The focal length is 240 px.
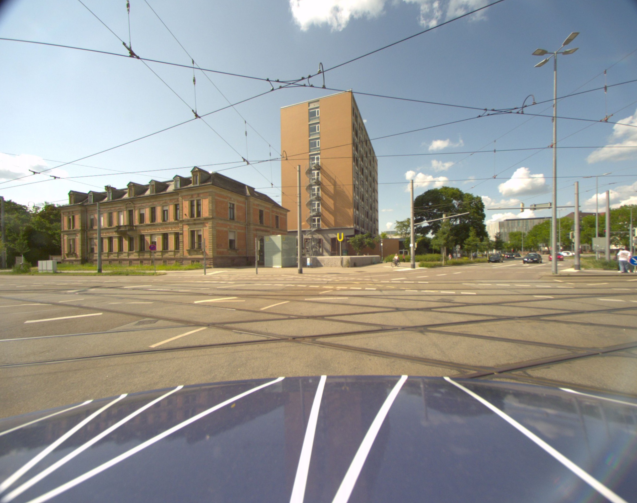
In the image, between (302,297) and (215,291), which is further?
(215,291)

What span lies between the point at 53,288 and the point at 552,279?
2943 cm

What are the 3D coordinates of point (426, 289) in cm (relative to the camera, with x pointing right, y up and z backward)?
(532, -185, -1157)

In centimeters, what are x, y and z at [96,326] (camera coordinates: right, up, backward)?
(-542, -184, -594)

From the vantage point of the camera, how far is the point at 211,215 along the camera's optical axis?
1245 inches

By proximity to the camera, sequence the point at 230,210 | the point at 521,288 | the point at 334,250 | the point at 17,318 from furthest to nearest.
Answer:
the point at 334,250, the point at 230,210, the point at 521,288, the point at 17,318

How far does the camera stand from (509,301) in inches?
327

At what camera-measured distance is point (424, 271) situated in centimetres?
2763

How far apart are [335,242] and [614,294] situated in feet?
156

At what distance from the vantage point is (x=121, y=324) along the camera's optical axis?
20.3 ft

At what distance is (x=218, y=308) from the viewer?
25.6 ft

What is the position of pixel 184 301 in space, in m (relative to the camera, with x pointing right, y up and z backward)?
(-5.07, -1.89, -9.18)

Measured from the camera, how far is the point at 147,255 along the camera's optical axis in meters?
37.3

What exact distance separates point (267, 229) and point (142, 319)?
35.8 metres

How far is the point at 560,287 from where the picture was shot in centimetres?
1137

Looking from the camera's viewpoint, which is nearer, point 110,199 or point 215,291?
point 215,291

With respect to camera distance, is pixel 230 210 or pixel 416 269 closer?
pixel 416 269

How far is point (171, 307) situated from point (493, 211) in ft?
89.7

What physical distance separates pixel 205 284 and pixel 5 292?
975 centimetres

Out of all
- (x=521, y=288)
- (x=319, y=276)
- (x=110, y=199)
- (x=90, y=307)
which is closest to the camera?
(x=90, y=307)

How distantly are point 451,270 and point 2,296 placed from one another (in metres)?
33.6

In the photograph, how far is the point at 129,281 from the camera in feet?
56.4

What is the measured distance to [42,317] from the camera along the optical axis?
7081mm
